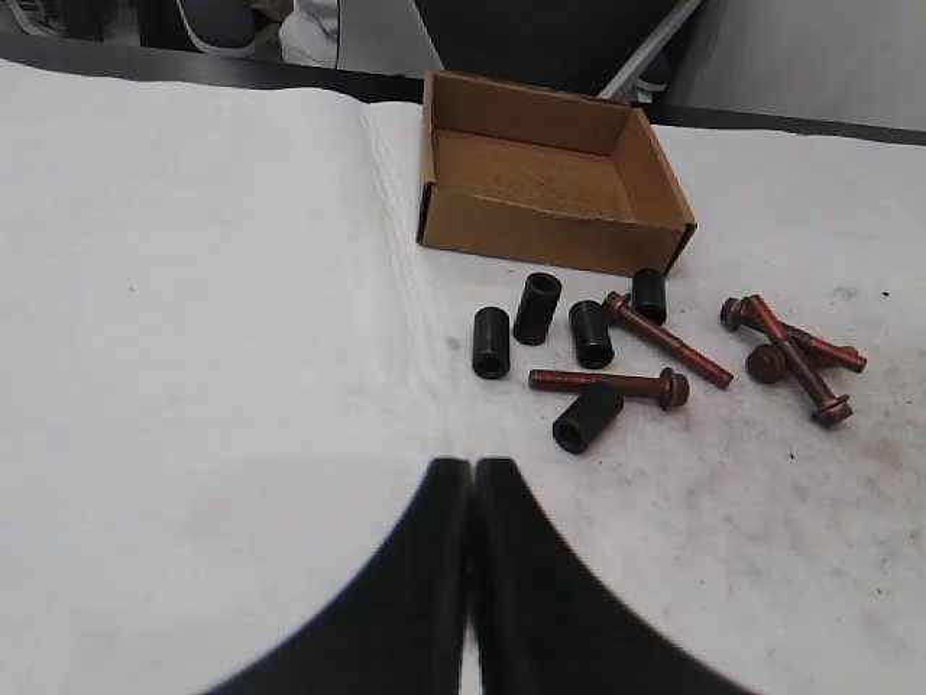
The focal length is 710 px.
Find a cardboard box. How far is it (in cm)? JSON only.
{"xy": [538, 174], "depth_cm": 48.3}
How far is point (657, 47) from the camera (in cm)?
80.7
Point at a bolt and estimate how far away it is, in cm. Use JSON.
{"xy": [622, 314], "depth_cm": 36.7}
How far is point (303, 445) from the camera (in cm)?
27.9
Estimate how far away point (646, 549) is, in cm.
27.3
